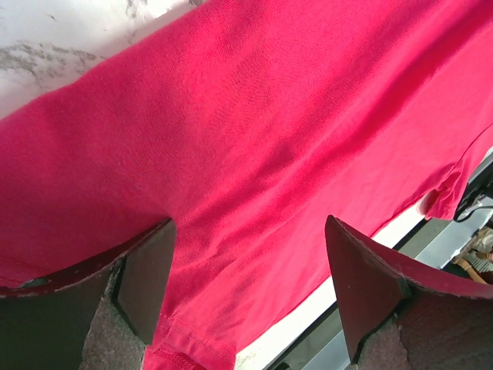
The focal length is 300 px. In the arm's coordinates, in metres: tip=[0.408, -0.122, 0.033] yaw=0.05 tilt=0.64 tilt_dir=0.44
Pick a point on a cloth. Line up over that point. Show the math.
Cloth: at (263, 117)
Going straight down, the gripper lands at: (228, 204)
Gap right in the image ≈ 0.022 m
Gap up in the image ≈ 0.044 m
Image right, in the arm's axes = (cos(yaw), sin(yaw)) = (cos(0.05), sin(0.05)) = (0.999, 0.050)
Image up, in the arm's axes = (-sin(yaw), cos(yaw)) = (-0.050, 0.999)
Move = gap right × image right + gap up × image up = 0.022 × (0.999, 0.050) + 0.044 × (-0.050, 0.999) = (0.020, 0.045) m
Target = tip + move = (0.408, -0.122) + (0.020, 0.045) = (0.428, -0.077) m
Length of the move = √(0.020² + 0.045²) = 0.049 m
Lined up already (within 0.02 m)? 0.049 ≥ 0.02, so no
